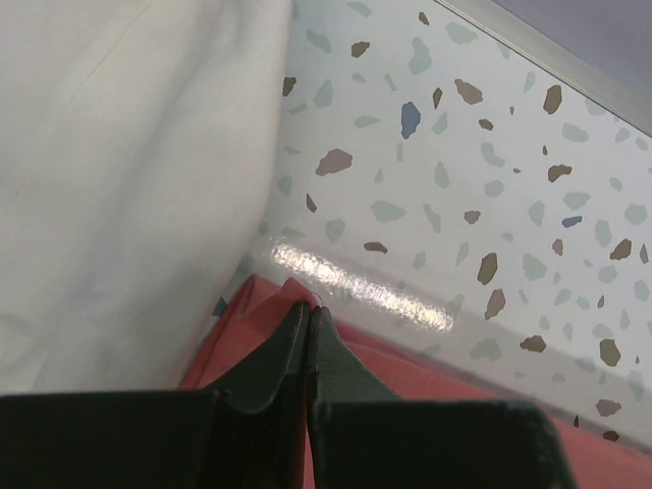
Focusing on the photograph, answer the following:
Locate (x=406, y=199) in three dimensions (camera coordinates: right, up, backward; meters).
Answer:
(0.044, 0.029, -0.234)

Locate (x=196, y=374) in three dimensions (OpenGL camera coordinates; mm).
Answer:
(-70, -65, -202)

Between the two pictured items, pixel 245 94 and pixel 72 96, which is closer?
pixel 245 94

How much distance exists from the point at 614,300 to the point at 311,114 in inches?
9.38

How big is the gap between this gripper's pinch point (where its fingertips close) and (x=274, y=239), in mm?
78

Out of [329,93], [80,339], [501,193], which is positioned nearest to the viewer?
[80,339]

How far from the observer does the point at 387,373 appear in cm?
22.5

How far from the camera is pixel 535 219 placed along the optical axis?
254 mm

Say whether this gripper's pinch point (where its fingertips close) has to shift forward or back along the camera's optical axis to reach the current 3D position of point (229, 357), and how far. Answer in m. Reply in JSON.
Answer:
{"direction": "forward", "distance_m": 0.058}

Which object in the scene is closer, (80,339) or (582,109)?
(80,339)

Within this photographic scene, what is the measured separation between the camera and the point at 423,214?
23.7 centimetres

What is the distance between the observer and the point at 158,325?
0.122 meters

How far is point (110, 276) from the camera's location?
0.118 metres

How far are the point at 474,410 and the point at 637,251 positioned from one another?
0.313 m

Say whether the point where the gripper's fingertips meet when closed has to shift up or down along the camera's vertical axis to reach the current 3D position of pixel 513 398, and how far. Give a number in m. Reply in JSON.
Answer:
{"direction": "down", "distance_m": 0.072}

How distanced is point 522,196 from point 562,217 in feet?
0.112

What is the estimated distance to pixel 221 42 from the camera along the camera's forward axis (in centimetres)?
12.6

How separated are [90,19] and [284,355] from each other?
0.171m

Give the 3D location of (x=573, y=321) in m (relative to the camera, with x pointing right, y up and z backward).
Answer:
(0.160, -0.049, -0.262)

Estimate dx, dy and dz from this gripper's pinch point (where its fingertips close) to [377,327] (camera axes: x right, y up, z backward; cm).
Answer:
(3.4, -2.2, -8.3)

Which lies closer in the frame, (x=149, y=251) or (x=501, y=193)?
(x=149, y=251)

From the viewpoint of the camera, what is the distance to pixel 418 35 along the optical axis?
234 mm

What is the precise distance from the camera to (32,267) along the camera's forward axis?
155 mm

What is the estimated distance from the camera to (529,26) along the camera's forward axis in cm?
25.1

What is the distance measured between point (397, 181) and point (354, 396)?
17.8 centimetres

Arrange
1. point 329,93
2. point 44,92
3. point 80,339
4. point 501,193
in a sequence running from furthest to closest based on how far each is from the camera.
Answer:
point 501,193 → point 329,93 → point 44,92 → point 80,339

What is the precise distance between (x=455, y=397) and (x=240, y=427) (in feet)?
0.725
